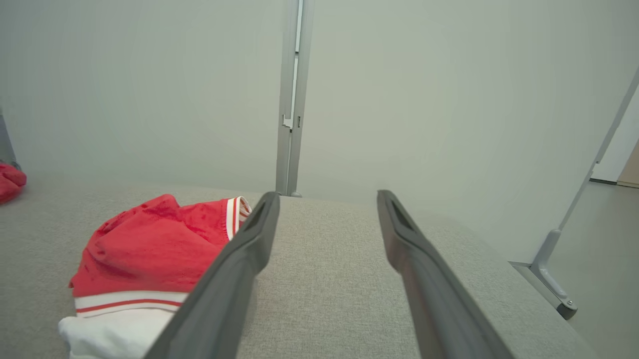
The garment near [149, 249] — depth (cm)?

23.0 centimetres

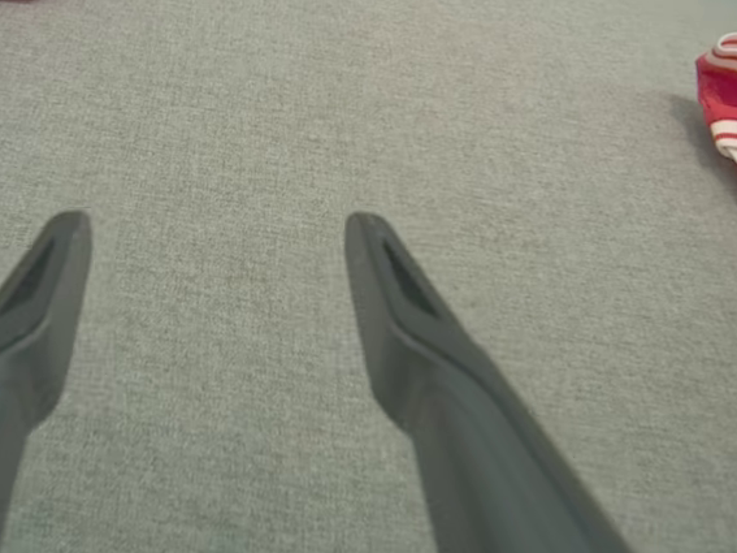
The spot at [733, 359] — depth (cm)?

23.8 centimetres

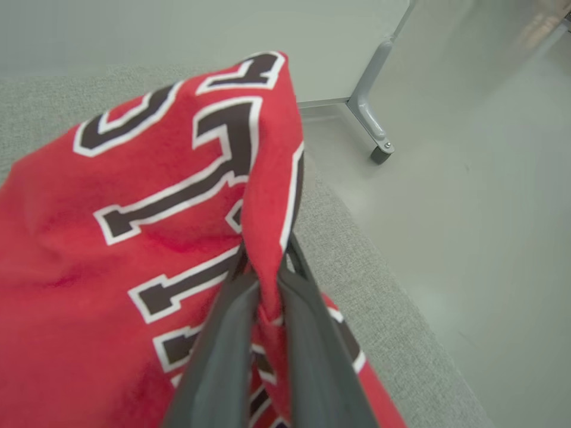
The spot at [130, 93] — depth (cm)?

20.7 centimetres

